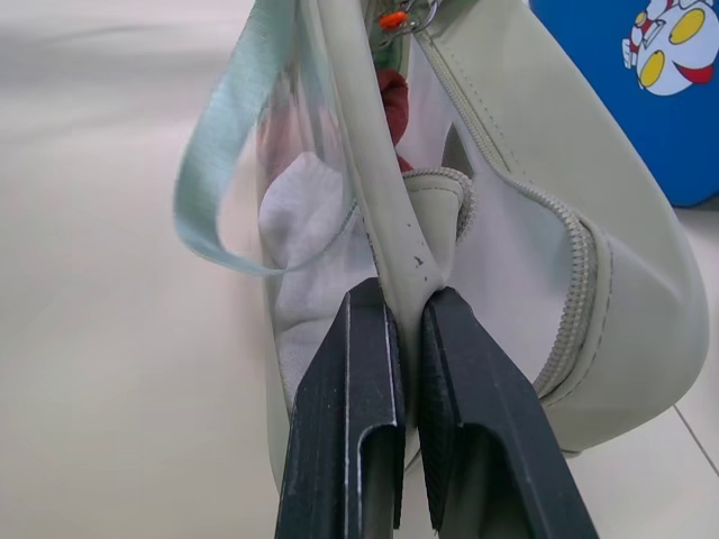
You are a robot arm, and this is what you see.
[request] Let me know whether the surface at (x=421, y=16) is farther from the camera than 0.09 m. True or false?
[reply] true
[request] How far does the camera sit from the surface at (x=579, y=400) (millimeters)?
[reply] About 84 mm.
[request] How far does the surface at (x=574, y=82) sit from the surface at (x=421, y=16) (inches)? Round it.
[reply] That's roughly 2 in.
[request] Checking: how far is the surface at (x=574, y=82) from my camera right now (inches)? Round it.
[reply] It's roughly 5 in from the lens.
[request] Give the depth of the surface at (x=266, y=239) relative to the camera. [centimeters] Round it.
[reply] 20 cm, roughly.
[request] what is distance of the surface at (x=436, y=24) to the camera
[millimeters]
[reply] It's roughly 140 mm from the lens.
